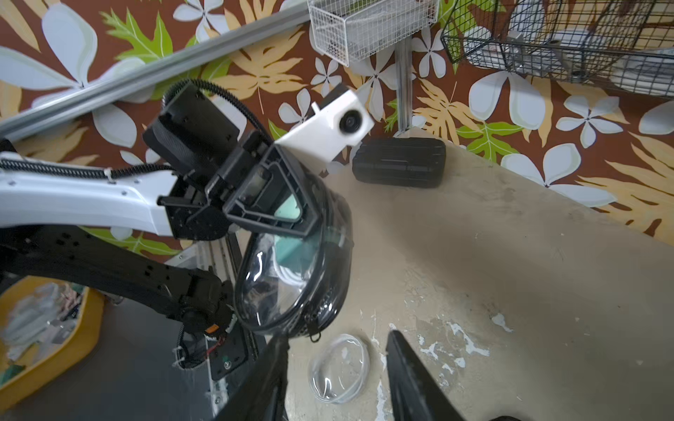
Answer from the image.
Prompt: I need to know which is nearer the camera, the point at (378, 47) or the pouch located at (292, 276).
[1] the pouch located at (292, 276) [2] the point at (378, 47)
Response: [1]

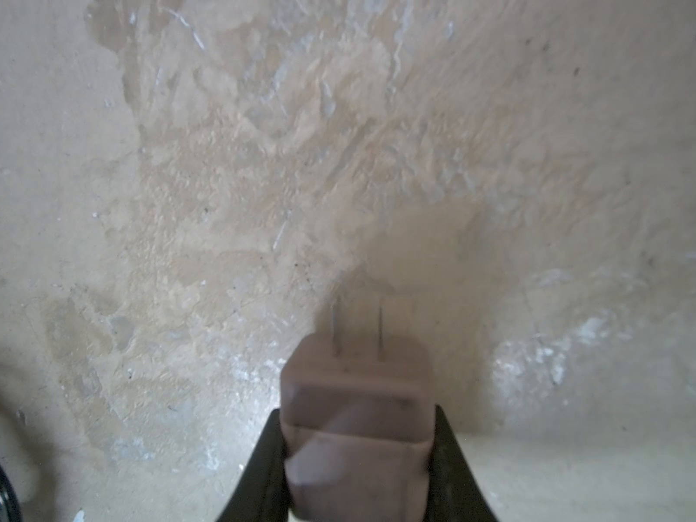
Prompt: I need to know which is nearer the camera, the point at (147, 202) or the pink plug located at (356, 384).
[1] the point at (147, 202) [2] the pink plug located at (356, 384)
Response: [2]

